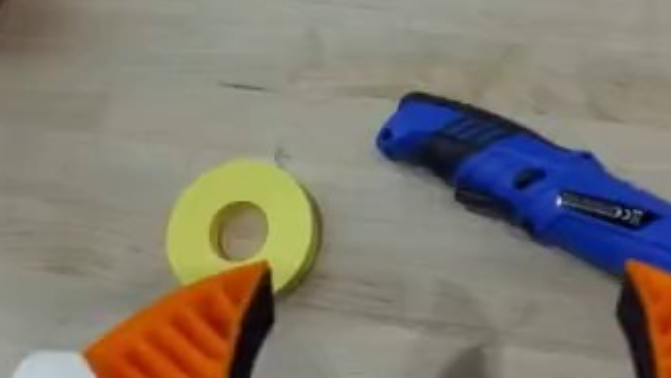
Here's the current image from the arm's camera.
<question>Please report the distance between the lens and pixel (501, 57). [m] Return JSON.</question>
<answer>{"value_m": 0.452}</answer>
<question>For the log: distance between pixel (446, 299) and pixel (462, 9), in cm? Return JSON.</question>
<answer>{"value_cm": 18.5}</answer>
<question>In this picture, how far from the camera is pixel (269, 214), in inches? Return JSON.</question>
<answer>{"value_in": 17.4}</answer>
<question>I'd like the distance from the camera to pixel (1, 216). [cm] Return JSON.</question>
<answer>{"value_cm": 50.8}</answer>
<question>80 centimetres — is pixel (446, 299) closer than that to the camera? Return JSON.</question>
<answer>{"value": true}</answer>
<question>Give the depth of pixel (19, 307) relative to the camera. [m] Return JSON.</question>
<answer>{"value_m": 0.483}</answer>
